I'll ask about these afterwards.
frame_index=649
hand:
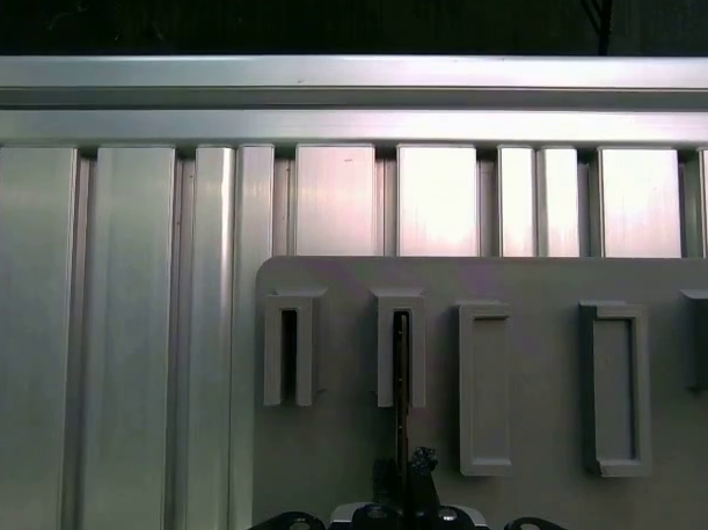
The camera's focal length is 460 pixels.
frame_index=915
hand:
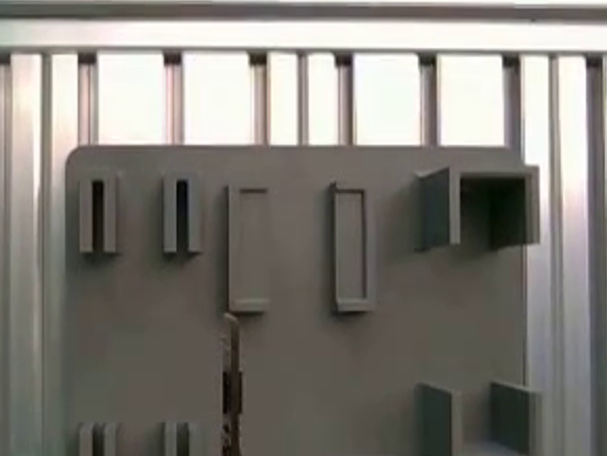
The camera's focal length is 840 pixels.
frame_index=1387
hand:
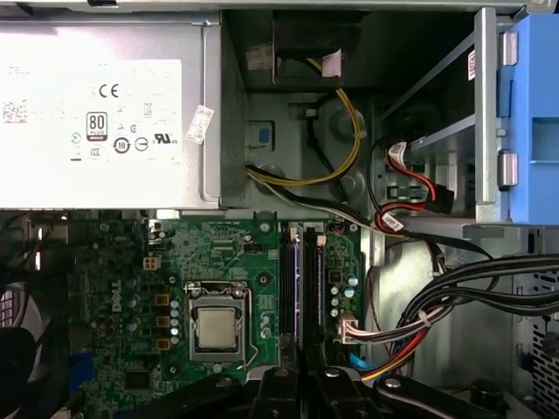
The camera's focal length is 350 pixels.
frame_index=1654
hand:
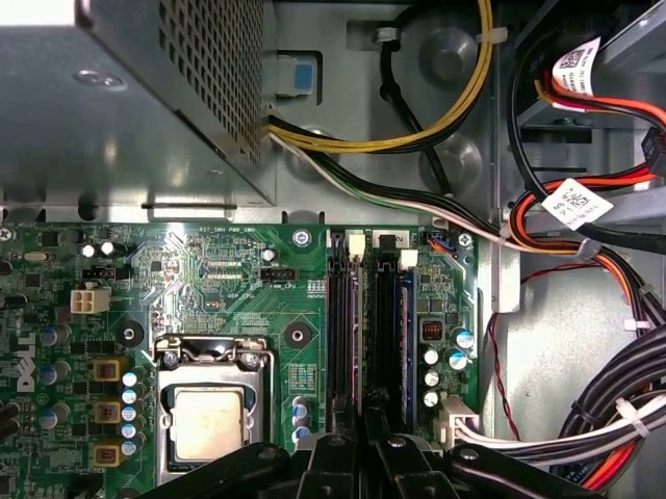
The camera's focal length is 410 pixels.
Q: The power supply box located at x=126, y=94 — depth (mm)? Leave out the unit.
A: 61
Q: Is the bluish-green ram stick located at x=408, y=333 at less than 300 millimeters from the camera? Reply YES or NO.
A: YES
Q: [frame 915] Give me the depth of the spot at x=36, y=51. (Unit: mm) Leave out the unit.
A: 373
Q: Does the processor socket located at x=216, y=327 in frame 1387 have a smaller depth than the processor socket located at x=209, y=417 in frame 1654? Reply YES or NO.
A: NO
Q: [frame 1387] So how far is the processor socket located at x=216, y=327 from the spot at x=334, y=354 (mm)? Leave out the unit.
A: 97
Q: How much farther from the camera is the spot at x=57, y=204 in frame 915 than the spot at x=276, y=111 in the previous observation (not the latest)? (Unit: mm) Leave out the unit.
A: 73
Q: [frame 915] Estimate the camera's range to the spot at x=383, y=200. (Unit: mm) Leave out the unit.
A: 387
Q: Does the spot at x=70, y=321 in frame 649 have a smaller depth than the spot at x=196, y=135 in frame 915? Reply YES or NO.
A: YES
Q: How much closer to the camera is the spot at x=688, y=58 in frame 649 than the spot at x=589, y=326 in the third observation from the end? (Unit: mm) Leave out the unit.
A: 228
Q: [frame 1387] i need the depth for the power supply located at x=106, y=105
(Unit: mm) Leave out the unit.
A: 142
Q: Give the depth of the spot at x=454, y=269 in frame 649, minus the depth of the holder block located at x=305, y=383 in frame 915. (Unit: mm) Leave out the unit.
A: -207
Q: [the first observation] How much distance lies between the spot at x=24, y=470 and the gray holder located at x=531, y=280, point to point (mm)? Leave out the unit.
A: 201
